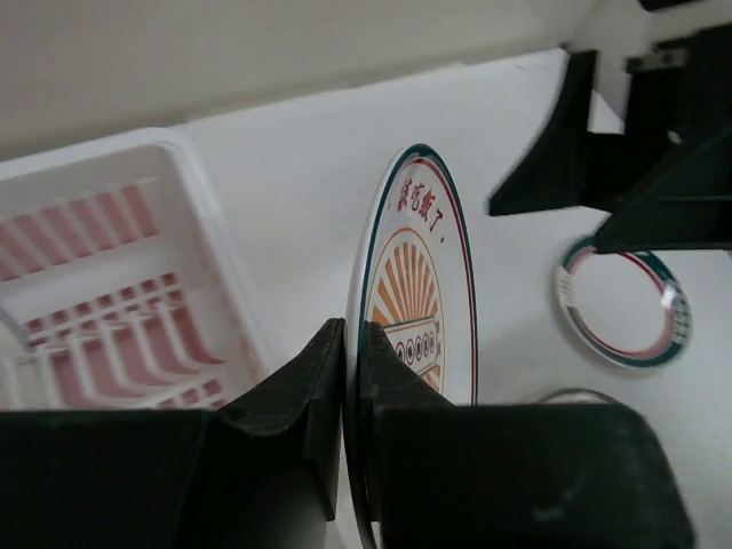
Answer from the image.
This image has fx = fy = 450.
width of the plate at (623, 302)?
Width-wise, the plate at (623, 302) comes in at 17.6 centimeters.
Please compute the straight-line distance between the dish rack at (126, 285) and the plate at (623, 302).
The segment joining the dish rack at (126, 285) and the plate at (623, 302) has a length of 56.2 centimeters.
